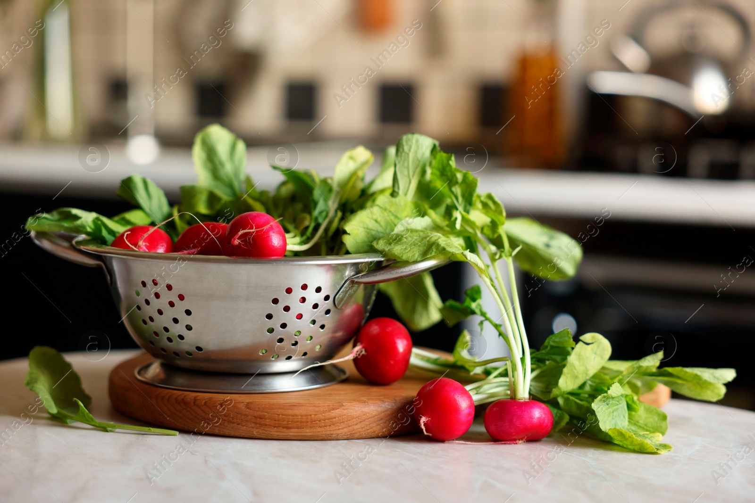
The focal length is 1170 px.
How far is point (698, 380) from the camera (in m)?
0.757
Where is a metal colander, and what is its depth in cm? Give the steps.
Position in the image: (238, 308)
Edges: (36, 241), (443, 262)
Apparent size = sqrt((443 - 36)^2 + (262 - 241)^2) = 408 px
Physical size ≈ 25.6 cm
Depth = focal length * physical size / apparent size = 1170 * 25.6 / 408 = 73.4 cm
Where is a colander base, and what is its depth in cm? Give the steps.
Position in the image: (236, 381)
Edges: (137, 378), (345, 378)
Apparent size = 345 - 137 = 208 px
Physical size ≈ 13.5 cm
Depth = focal length * physical size / apparent size = 1170 * 13.5 / 208 = 75.9 cm
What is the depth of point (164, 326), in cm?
74.2
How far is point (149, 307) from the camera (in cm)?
74.2
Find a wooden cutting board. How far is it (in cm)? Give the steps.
Position in the image: (283, 409)
Edges: (113, 402), (660, 406)
Apparent size = sqrt((660 - 113)^2 + (406 - 402)^2) = 547 px
Physical size ≈ 33.9 cm
Depth = focal length * physical size / apparent size = 1170 * 33.9 / 547 = 72.5 cm
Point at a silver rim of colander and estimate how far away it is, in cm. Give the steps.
Position in the image: (221, 259)
Edges: (74, 245), (384, 259)
Apparent size = sqrt((384 - 74)^2 + (259 - 245)^2) = 310 px
Physical size ≈ 19.1 cm
Depth = focal length * physical size / apparent size = 1170 * 19.1 / 310 = 72.1 cm
